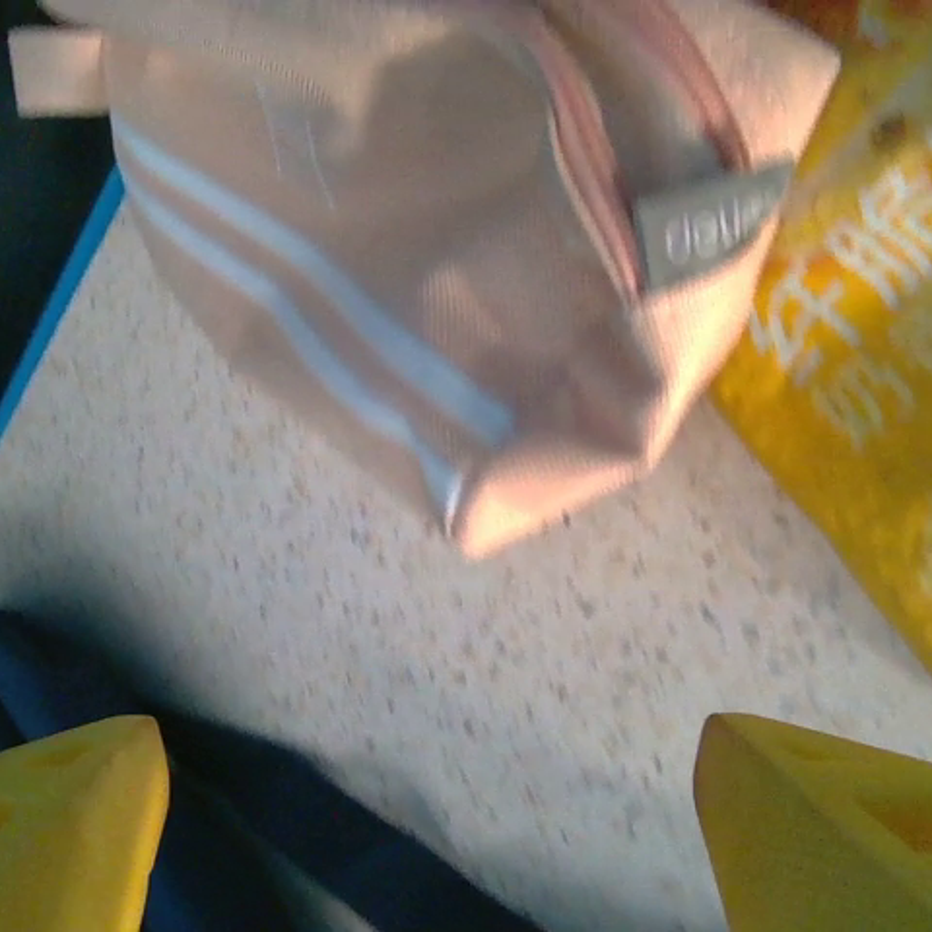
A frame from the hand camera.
(1) If this photo were mirrored horizontally, would the pink pouch @ 435,255 appear to the left or right of the yellow snack packet @ 901,350? Return JSON.
Solution: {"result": "right"}
(2) Suppose the pink pouch @ 435,255 leans over sideways onto the yellow snack packet @ 901,350. Which side of the pink pouch @ 435,255 should be propped, left or right, camera's view? Return JSON.
Solution: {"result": "right"}
